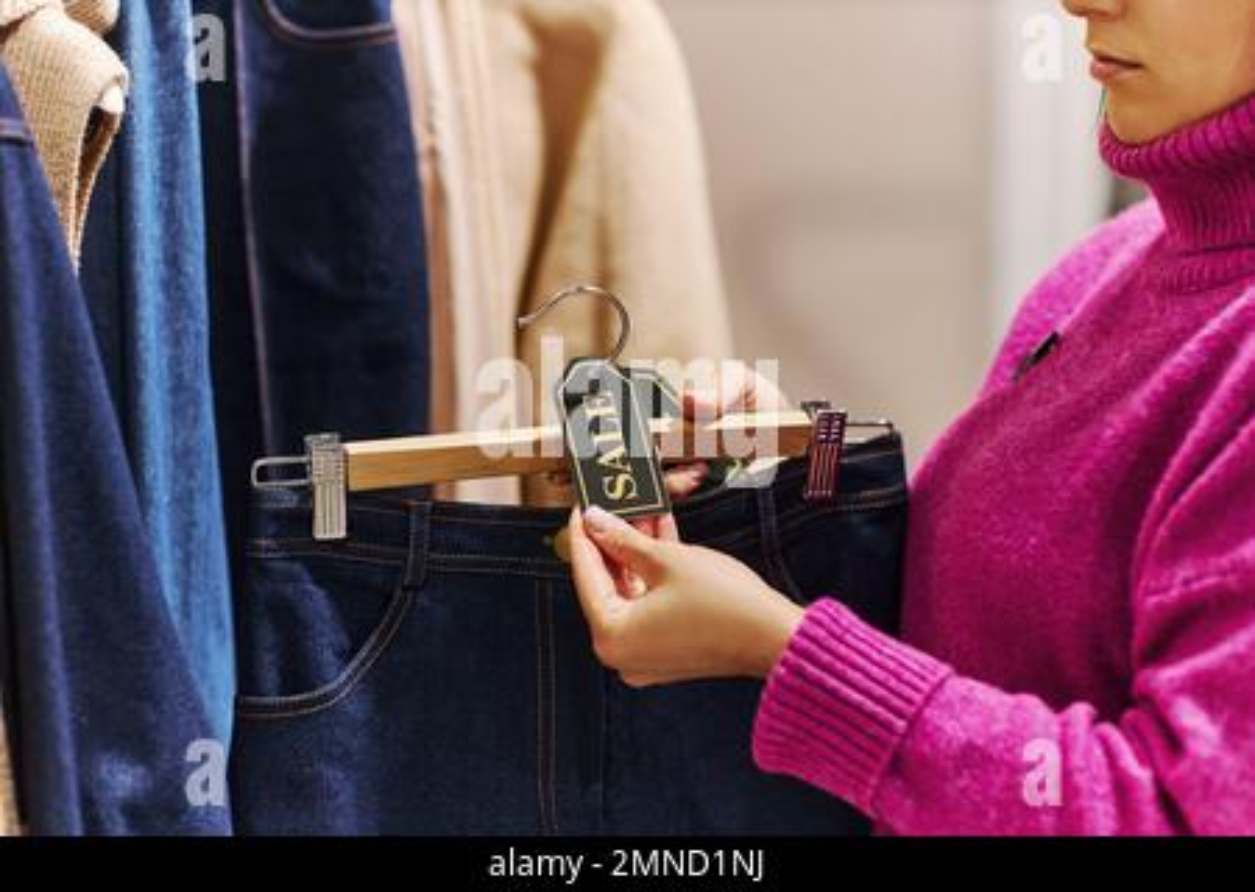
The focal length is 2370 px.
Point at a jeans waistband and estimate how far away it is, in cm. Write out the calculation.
Location: (539, 528)
Edges: (249, 544), (902, 489)
Span in pixels = sqrt((902 - 249)^2 + (544 - 489)^2) = 655 px
Actual span ≈ 35.6 cm
Depth = focal length * actual span / span in pixels = 2370 * 35.6 / 655 = 128.8 cm
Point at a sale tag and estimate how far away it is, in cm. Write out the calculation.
Location: (612, 441)
Edges: (581, 360), (640, 517)
Span in pixels = sqrt((640 - 581)^2 + (517 - 360)^2) = 168 px
Actual span ≈ 8.9 cm
Depth = focal length * actual span / span in pixels = 2370 * 8.9 / 168 = 125.6 cm
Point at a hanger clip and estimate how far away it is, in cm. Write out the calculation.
Location: (316, 480)
Edges: (297, 458), (347, 536)
Span in pixels = sqrt((347 - 297)^2 + (536 - 458)^2) = 93 px
Actual span ≈ 4.9 cm
Depth = focal length * actual span / span in pixels = 2370 * 4.9 / 93 = 124.9 cm
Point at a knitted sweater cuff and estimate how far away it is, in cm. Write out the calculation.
Location: (840, 703)
Edges: (801, 779), (879, 634)
Span in pixels = sqrt((879 - 801)^2 + (779 - 634)^2) = 165 px
Actual span ≈ 8.2 cm
Depth = focal length * actual span / span in pixels = 2370 * 8.2 / 165 = 117.8 cm
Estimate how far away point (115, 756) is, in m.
1.142
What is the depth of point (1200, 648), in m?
1.107
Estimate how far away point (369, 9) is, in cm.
144.7
